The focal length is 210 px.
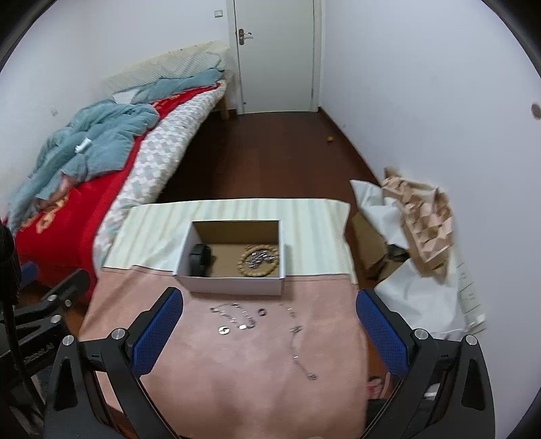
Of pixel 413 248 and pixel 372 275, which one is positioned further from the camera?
pixel 372 275

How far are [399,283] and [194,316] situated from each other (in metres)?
0.701

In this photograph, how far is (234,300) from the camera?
0.361 meters

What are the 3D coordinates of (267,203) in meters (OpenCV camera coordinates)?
(-0.003, -0.065, 0.517)

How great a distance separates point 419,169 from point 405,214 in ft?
0.759

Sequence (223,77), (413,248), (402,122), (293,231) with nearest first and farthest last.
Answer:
1. (293,231)
2. (413,248)
3. (402,122)
4. (223,77)

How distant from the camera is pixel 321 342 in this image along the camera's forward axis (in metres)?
0.305

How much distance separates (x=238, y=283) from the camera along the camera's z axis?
32.5 centimetres

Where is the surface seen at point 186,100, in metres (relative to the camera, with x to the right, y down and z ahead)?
(-0.581, -0.903, 1.173)

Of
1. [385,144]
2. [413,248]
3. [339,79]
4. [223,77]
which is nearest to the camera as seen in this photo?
[413,248]

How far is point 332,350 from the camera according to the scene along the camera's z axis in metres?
0.295

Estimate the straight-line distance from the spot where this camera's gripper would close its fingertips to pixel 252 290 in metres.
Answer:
0.229

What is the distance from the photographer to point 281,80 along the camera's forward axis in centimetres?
184.0

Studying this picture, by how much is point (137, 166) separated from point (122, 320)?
0.553 meters

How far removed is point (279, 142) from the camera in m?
1.632

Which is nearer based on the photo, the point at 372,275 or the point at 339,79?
the point at 372,275

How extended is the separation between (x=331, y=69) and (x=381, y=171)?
1.226 meters

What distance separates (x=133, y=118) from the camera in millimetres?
727

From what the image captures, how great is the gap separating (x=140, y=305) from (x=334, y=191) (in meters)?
1.171

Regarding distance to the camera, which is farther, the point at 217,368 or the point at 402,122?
the point at 402,122

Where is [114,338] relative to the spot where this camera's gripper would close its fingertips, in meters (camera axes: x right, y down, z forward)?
(-0.063, 0.007, -0.072)

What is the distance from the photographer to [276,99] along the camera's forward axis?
202.5 centimetres

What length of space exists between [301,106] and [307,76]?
0.385 meters

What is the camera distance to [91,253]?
392 mm

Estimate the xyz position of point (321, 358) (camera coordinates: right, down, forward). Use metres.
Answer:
(0.086, 0.211, 0.287)

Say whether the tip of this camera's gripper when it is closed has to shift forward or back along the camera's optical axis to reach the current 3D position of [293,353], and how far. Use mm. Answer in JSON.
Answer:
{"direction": "forward", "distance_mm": 167}

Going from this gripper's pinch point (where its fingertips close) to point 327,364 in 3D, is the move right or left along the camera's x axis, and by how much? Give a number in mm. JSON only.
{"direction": "right", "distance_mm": 95}
